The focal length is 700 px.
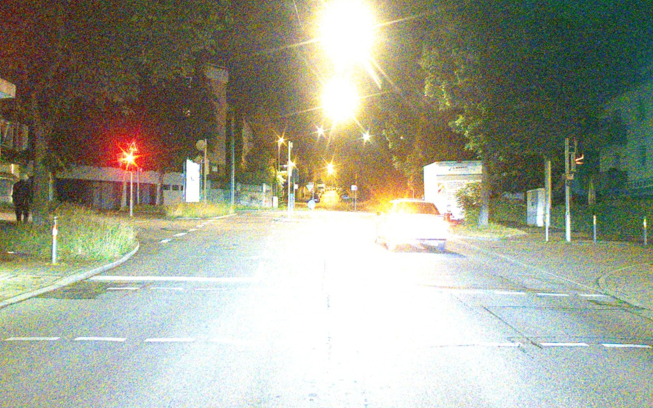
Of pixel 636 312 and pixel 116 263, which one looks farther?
pixel 116 263

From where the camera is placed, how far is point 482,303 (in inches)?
401

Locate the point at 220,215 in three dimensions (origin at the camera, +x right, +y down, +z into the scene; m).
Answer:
(-6.12, 0.65, 40.31)

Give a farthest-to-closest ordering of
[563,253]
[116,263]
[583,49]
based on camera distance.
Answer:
[583,49]
[563,253]
[116,263]

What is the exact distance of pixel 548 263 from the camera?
53.4 ft

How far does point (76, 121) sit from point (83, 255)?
94.7 ft

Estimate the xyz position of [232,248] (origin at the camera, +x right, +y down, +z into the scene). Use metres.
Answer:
(-2.66, 1.20, 19.88)

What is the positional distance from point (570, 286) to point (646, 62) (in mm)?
37797

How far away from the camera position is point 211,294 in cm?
1082

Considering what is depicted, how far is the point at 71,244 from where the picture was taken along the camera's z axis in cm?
1536

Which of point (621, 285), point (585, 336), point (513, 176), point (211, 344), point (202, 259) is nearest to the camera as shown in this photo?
point (211, 344)

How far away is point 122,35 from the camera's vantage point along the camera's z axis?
797 inches

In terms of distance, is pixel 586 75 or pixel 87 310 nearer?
pixel 87 310

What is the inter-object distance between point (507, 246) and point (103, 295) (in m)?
14.1

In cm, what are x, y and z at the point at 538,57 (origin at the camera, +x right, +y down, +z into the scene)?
(762, -500, 2464)

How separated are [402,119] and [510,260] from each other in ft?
87.9

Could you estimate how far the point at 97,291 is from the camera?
1112 centimetres

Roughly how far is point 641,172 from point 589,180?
17.7ft

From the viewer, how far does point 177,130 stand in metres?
48.6

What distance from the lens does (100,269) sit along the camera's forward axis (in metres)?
13.4

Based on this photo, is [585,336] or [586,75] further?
[586,75]

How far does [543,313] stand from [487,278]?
4301 millimetres

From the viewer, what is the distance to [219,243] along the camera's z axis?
21.5 m
